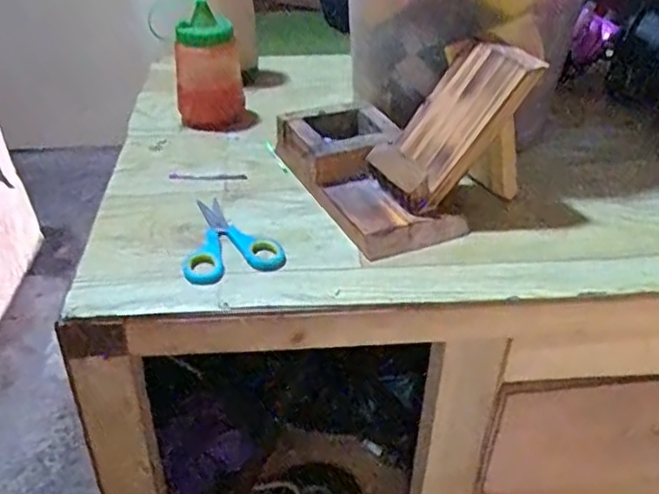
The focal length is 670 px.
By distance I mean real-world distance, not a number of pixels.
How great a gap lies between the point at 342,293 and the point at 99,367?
0.630ft

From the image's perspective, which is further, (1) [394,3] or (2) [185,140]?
(2) [185,140]

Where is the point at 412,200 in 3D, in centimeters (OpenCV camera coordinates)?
(7.0, -3.9, 56.1)

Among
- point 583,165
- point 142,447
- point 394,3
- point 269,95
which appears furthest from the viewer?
point 269,95

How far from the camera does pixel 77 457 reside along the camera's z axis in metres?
1.566

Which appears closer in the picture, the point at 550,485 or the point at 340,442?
the point at 550,485

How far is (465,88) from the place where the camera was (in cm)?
57.4

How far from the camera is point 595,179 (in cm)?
69.0

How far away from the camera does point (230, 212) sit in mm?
591

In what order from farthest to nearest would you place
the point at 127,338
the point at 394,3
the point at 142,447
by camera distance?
1. the point at 394,3
2. the point at 142,447
3. the point at 127,338

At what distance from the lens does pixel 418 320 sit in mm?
510

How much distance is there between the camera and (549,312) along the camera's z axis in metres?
0.509

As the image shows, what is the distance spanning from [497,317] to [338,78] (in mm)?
488

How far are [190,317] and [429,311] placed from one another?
0.584 feet

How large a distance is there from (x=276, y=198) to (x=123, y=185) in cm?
14.8

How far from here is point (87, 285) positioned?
1.665 feet

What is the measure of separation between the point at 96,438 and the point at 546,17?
1.758 feet

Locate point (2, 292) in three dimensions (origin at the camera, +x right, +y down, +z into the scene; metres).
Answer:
(-1.015, 0.142, 2.068)

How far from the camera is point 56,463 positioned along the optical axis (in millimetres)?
1584

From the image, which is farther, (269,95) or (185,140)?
(269,95)

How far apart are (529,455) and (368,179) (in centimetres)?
29.2

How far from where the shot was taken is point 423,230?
0.559m

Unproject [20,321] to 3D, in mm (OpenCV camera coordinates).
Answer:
(-922, 222, 1988)
